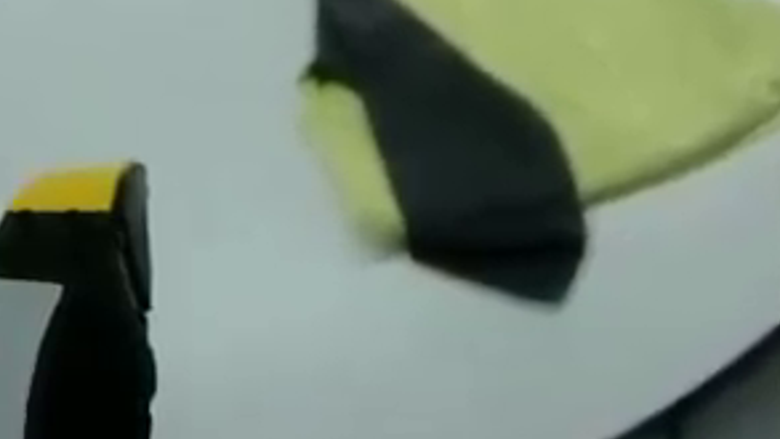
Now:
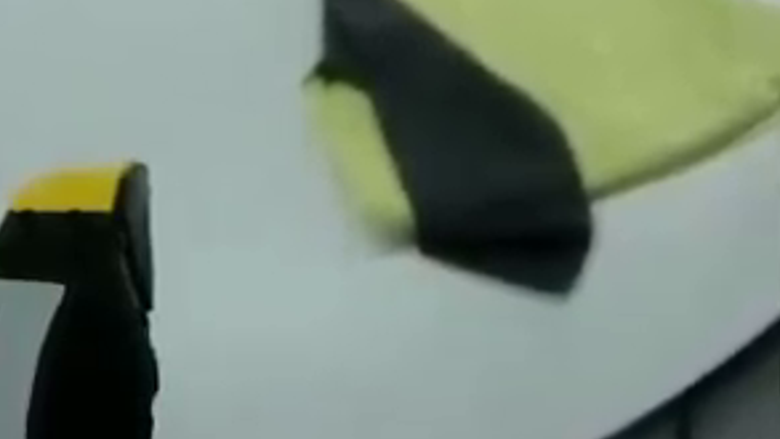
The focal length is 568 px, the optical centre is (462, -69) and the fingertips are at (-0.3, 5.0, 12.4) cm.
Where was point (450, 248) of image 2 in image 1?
[442, 254]
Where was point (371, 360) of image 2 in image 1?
[363, 364]
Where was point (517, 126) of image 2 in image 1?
[511, 129]
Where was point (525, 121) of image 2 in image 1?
[519, 123]
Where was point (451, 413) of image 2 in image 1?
[441, 419]
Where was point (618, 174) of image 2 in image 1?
[614, 179]
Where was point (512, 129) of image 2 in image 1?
[505, 132]
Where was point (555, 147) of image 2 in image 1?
[548, 151]
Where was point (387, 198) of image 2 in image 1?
[379, 203]
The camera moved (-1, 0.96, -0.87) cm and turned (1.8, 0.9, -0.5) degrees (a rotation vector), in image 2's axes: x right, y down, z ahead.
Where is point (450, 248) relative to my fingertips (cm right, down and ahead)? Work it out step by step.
Match in image 1: (442, 254)
Lens distortion: too large to triangulate
Depth by eye ≈ 27.7 cm
Right of the camera ≈ -0.7 cm
Down from the camera ≈ 17.4 cm
From the fingertips = (right, down, depth) - fingertips = (-0.7, 17.4, 27.7) - (-0.3, 5.0, 12.4) = (-0.4, 12.4, 15.3) cm
Between the fingers? no
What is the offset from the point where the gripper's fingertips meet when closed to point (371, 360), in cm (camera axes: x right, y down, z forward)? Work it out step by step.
Match in image 1: (363, 364)
Lens distortion: too large to triangulate
Depth by eye ≈ 22.2 cm
Right of the camera ≈ -4.6 cm
Down from the camera ≈ 21.6 cm
From the fingertips = (right, down, depth) - fingertips = (-4.6, 21.6, 22.2) - (-0.3, 5.0, 12.4) = (-4.3, 16.6, 9.8) cm
Between the fingers? no
